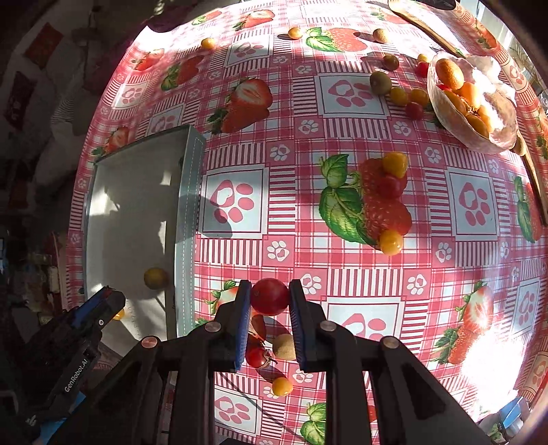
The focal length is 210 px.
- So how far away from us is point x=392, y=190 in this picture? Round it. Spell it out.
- fifteen centimetres
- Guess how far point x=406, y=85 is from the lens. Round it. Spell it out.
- sixteen centimetres
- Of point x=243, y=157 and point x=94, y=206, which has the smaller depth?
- point x=243, y=157
